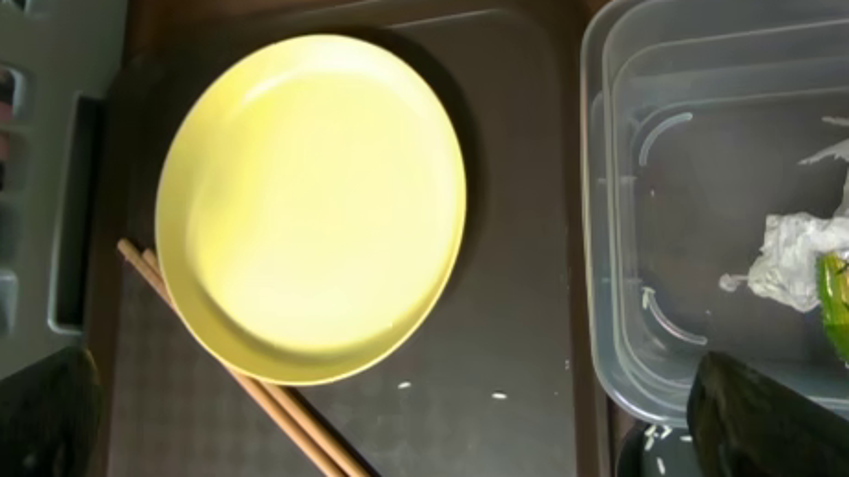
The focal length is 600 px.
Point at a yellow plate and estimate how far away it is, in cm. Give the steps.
Position in the image: (312, 201)
Edge pixels: (311, 35), (311, 382)
Size in the image = 382 - 35 = 347 px
Actual size: about 18.6 cm
Depth = focal length * actual size / size in the image = 600 * 18.6 / 347 = 32.2 cm
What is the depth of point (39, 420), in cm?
8.0
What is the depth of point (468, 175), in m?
0.304
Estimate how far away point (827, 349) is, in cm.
23.4
